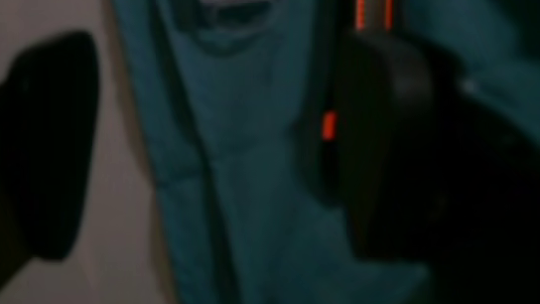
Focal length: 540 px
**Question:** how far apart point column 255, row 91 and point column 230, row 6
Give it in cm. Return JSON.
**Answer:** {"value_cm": 5.1}

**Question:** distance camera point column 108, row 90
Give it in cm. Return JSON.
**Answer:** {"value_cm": 31.2}

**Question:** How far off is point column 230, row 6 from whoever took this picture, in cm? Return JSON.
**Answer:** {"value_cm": 30.1}

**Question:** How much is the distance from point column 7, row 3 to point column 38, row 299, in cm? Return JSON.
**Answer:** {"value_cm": 18.5}

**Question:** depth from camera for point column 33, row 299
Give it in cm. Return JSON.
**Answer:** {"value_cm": 31.4}

